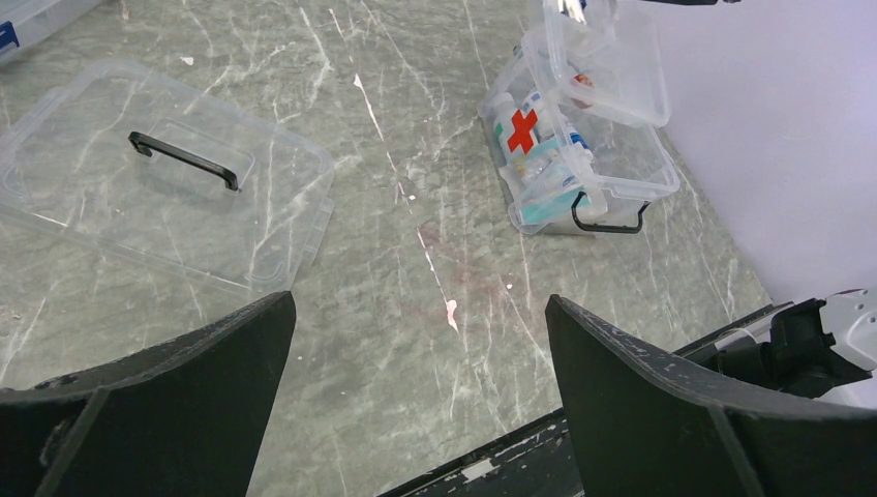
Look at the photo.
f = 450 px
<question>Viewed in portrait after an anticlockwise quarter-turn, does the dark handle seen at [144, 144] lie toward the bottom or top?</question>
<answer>bottom</answer>
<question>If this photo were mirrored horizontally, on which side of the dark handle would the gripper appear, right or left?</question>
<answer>left</answer>
